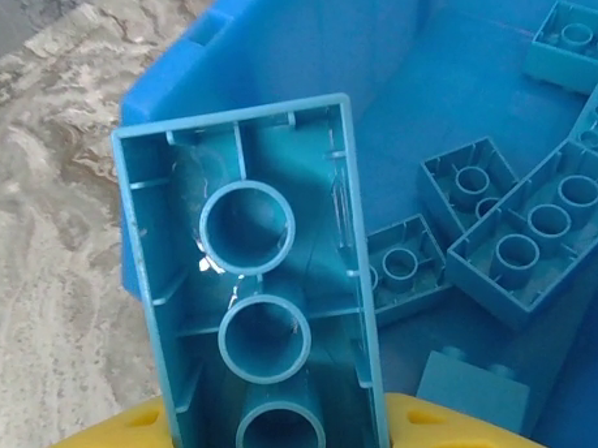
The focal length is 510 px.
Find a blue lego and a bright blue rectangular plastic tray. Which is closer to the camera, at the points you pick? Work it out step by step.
Blue lego: at (241, 197), depth ≈ 7.6 cm
Bright blue rectangular plastic tray: at (412, 14), depth ≈ 24.9 cm
Compare the depths: 7.6 < 24.9
Closer to the camera: blue lego
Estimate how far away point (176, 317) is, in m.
0.076
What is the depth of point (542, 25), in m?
0.232
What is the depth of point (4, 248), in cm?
25.2
